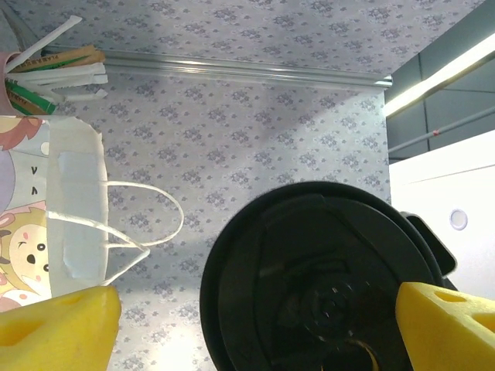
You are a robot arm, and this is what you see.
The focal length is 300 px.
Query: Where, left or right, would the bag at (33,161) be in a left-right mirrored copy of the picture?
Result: right
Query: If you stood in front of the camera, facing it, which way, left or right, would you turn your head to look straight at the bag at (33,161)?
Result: right
